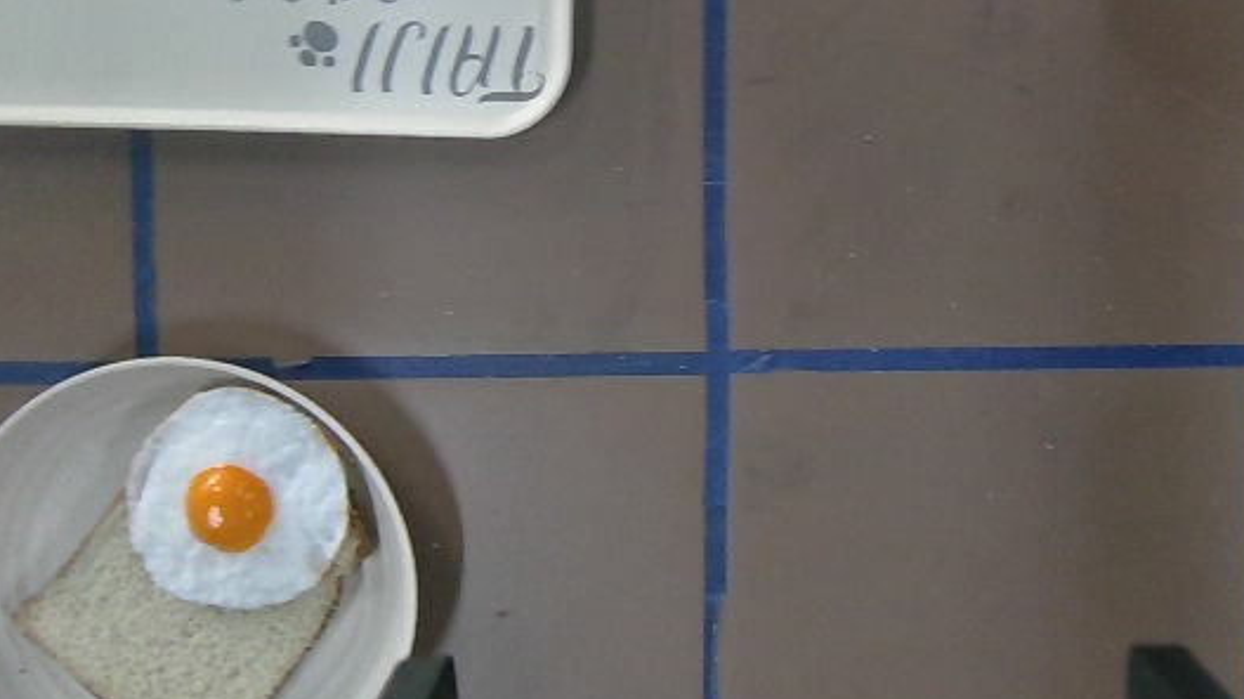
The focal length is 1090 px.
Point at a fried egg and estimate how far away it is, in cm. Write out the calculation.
Pixel: (234, 485)
Edge pixels: (237, 388), (237, 608)
Size in pixels = 608 - 388 = 220 px
Actual size ≈ 9.1 cm
Distance = focal length × actual size / size in pixels = 1090 × 9.1 / 220 = 45.1 cm
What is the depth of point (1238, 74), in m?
0.459
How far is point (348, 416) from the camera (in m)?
0.470
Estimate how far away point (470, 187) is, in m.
0.463
